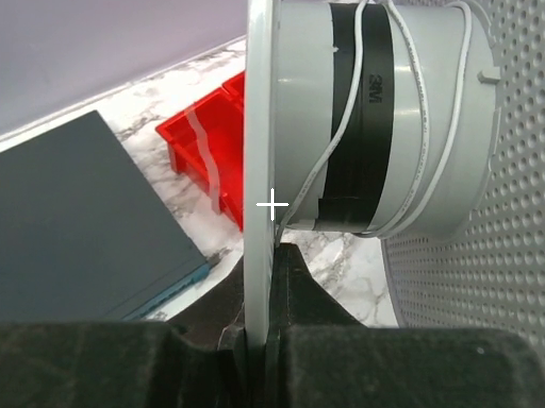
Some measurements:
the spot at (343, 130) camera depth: 11.5 centimeters
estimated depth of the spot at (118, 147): 59.5 centimeters
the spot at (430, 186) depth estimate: 12.1 centimeters
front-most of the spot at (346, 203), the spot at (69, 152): The spot at (346, 203)
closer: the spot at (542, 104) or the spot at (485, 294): The spot at (542, 104)
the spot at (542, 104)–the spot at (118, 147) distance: 57.5 centimeters
